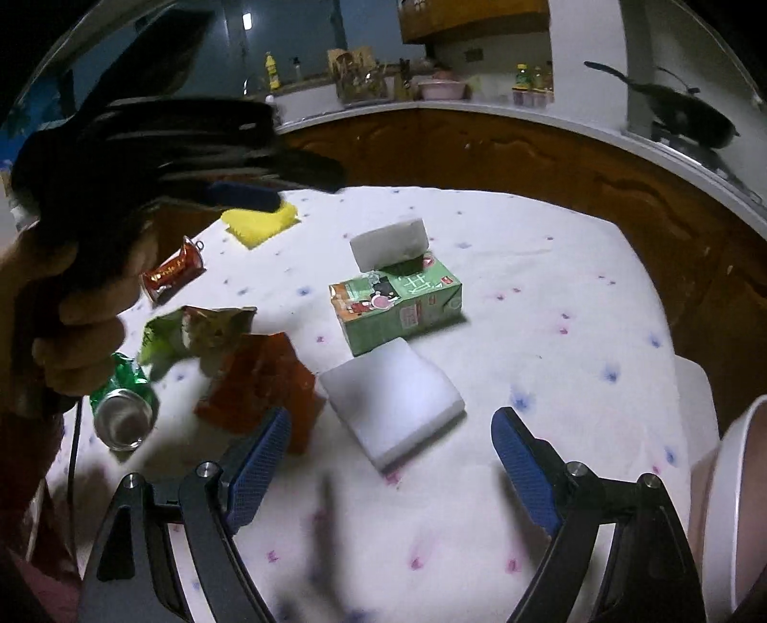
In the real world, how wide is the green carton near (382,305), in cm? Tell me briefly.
Side to side, the width of the green carton near (382,305) is about 5.4cm.
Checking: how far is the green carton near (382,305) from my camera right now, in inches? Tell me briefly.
Relative to the camera, the green carton near (382,305) sits at a depth of 7.7in.
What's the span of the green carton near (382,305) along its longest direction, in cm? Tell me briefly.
From one end to the other, the green carton near (382,305) is roughly 8.7cm.
